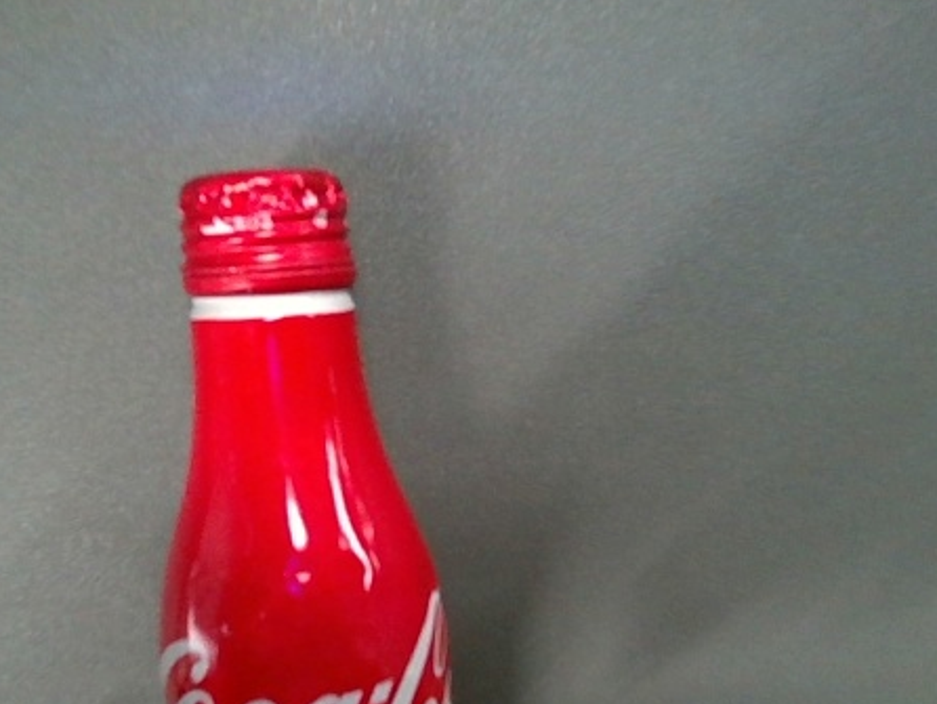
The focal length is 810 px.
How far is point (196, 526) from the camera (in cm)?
13.0
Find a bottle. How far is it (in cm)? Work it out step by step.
Location: (301, 627)
Edge pixels: (163, 580), (432, 564)
Size in the image = √((432 - 163)² + (580 - 564)²) = 269 px
True size ≈ 4.5 cm
Distance from the camera = focal length × true size / size in the image = 810 × 4.5 / 269 = 13.6 cm
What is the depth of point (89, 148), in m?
0.15
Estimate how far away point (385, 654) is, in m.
0.13
